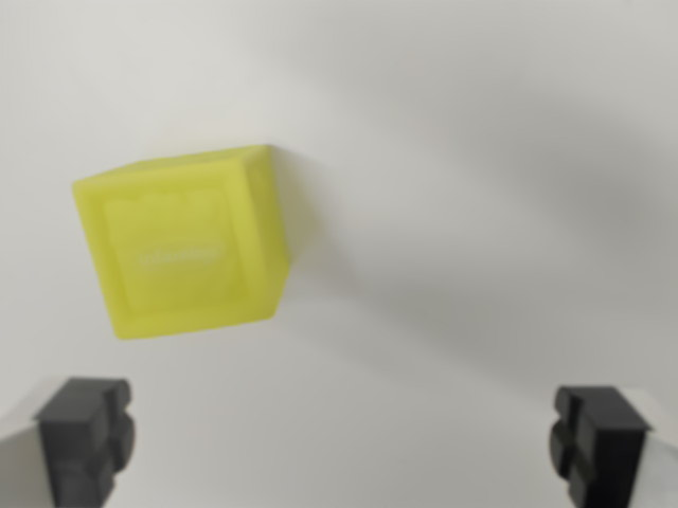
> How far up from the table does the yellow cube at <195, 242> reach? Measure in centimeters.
Roughly 5.2 centimetres
